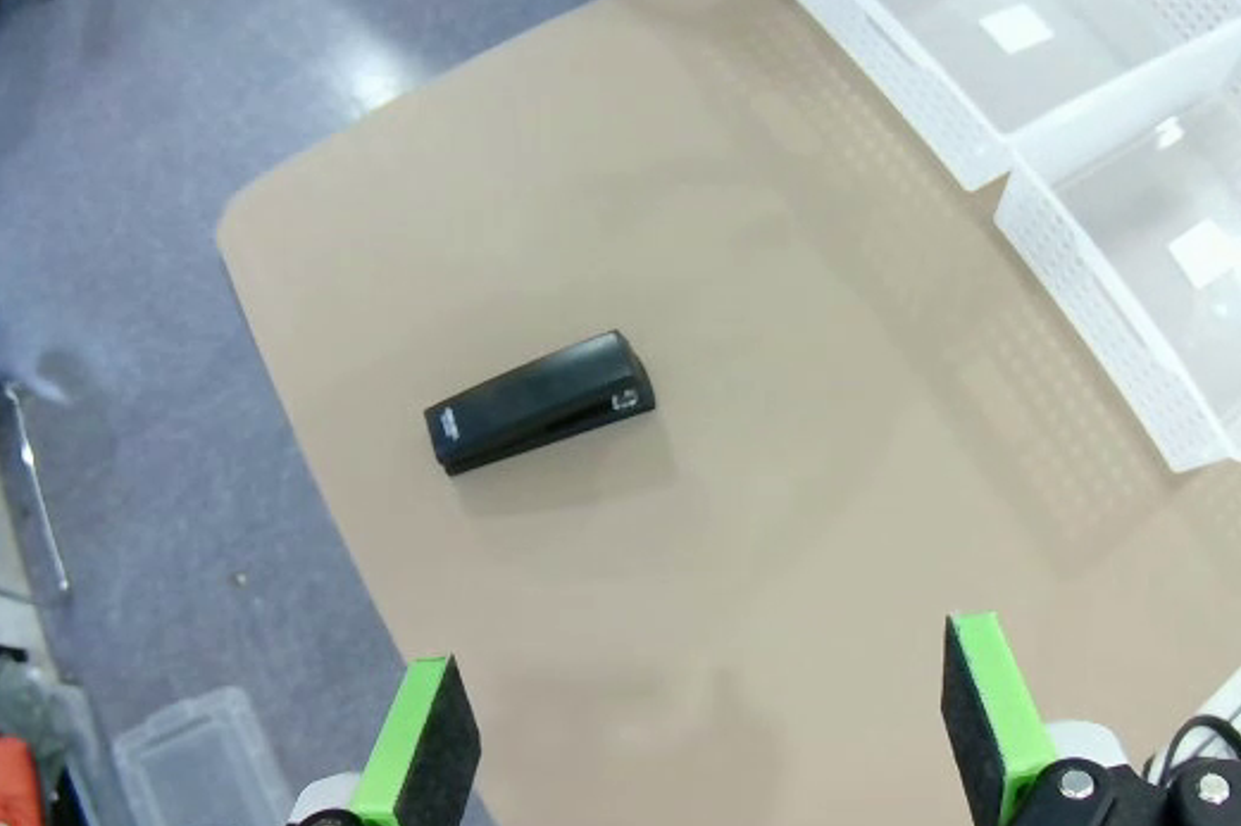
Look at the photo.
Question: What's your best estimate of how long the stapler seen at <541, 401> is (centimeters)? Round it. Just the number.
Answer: 11

